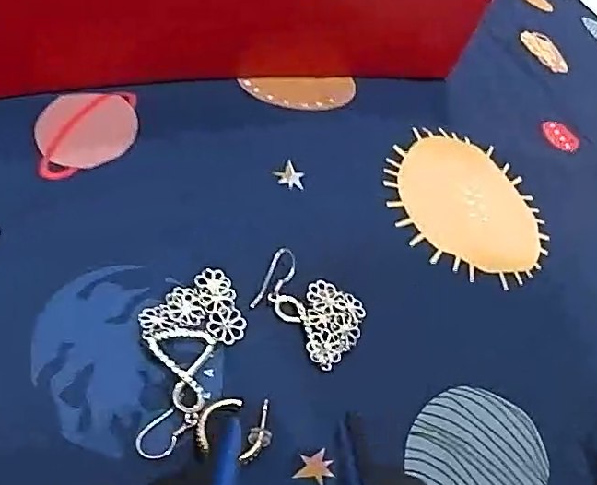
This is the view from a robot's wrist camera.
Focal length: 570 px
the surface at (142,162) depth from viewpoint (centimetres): 18
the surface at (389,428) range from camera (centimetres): 15
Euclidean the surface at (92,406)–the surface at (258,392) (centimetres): 4
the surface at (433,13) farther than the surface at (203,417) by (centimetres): 8
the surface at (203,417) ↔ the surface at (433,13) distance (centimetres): 17
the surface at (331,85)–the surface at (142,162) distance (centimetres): 9
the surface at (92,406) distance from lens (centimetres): 13
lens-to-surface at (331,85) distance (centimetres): 22
